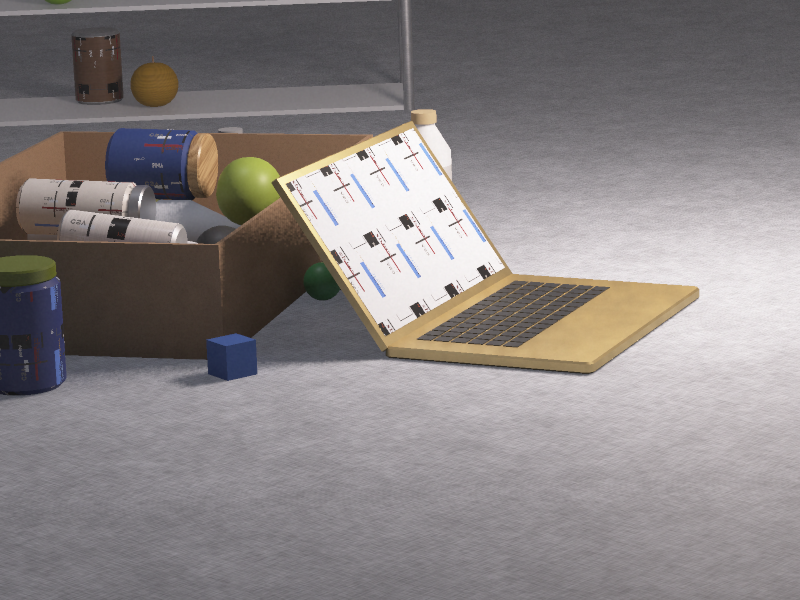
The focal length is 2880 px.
1. Give me the range from the camera to the spot at (143, 146).
The spot at (143, 146) has a depth from the camera of 10.9 ft.
2. Measure the straight-line distance from the jar at pixel (93, 197) to the laptop at pixel (453, 269).
The actual distance between the jar at pixel (93, 197) and the laptop at pixel (453, 269) is close to 1.5 ft.
3. Give the depth of the ball at pixel (320, 282) relative to the camera.
The ball at pixel (320, 282) lies at roughly 10.3 ft from the camera.
4. distance camera the laptop at pixel (453, 269)
The z-distance from the camera to the laptop at pixel (453, 269) is 10.2 ft.
5. What's the distance from my viewpoint to the cube at pixel (231, 357)?
From the viewpoint of this photo, the cube at pixel (231, 357) is 9.3 ft away.
6. How far off is the jar at pixel (93, 197) from whoever took this picture?
Relative to the camera, the jar at pixel (93, 197) sits at a depth of 10.7 ft.
7. I want to know how far the spot at (191, 357) is from the camera.
The distance between the lens and the spot at (191, 357) is 9.6 ft.
8. If you measured straight from the ball at pixel (320, 282) to the spot at (191, 357) with a ruler, what would you get?
The 3D distance between the ball at pixel (320, 282) and the spot at (191, 357) comes to 0.8 ft.
